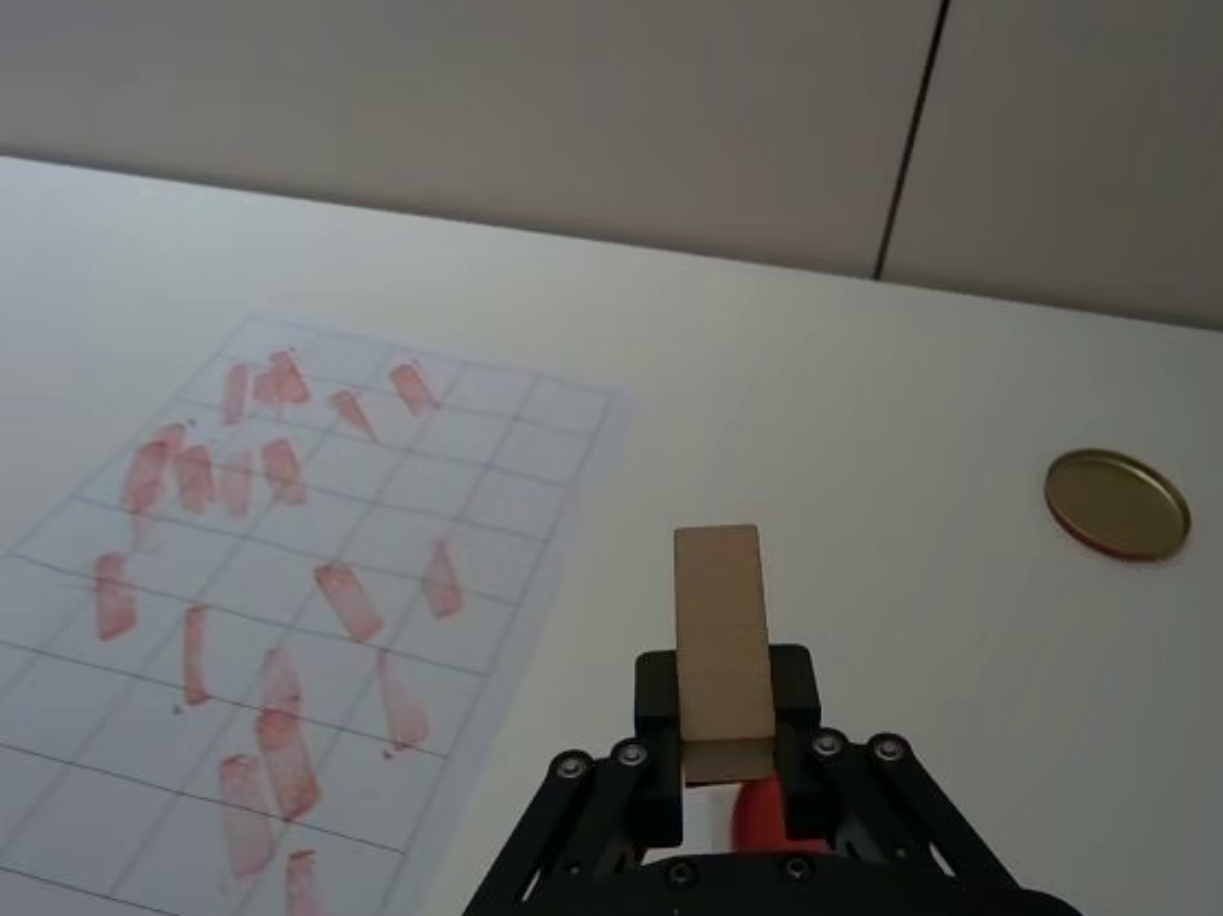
I'd like to know the width of the round brass-coloured lid. Answer: It's about 6.4 cm across.
